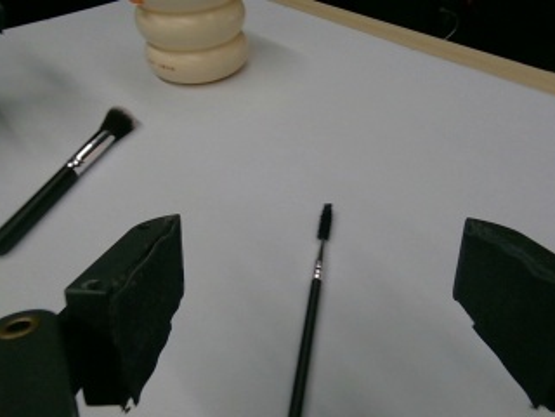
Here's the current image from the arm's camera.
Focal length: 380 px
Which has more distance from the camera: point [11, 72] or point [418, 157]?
point [11, 72]
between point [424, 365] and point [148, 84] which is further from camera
point [148, 84]
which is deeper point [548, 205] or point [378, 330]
point [548, 205]
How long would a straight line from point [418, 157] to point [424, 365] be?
6.1 in
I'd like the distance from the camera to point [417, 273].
8.1 in
